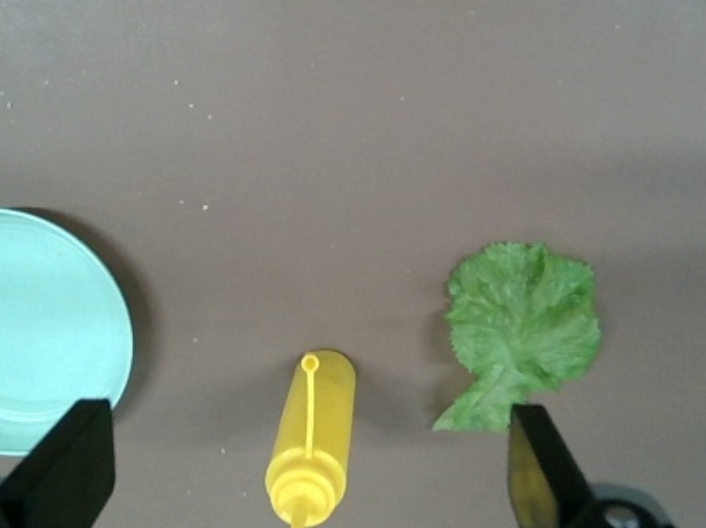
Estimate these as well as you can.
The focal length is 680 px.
Operator: Which way do you shift the gripper sideways to widen the gap between it and the yellow squeeze bottle?
(1) left
(2) right
Robot: 2
Operator: From the camera's view, compared with the crinkly green lettuce leaf, is the yellow squeeze bottle right or left?
(1) right
(2) left
Robot: 2
Operator: Assuming the crinkly green lettuce leaf stays put, should the yellow squeeze bottle be carried down or up in the picture to reach it?
(1) down
(2) up
Robot: 2
